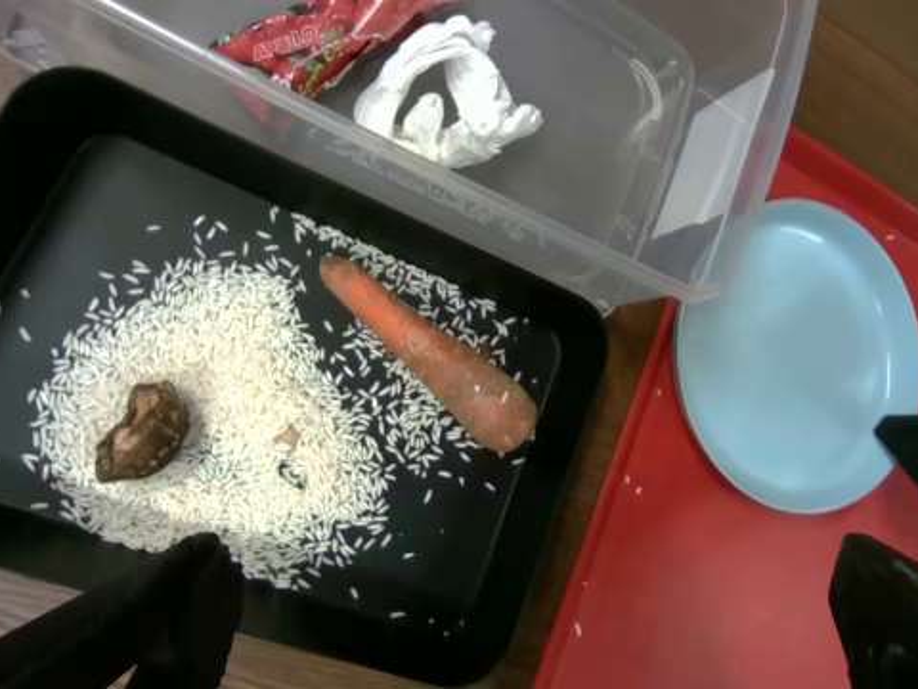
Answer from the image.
**Question:** What forward distance along the gripper's axis separates the fingertips from the black tray at pixel 565,414 (cm)? Answer in a sentence.
**Answer:** The black tray at pixel 565,414 lies ahead of the gripper tips, along the gripper axis, by 20.2 cm.

**Question:** Side of the black tray at pixel 565,414 with respect to the end effector: left or right? Answer in a sentence.
**Answer:** For alignment with the black tray at pixel 565,414, the direction of travel is right.

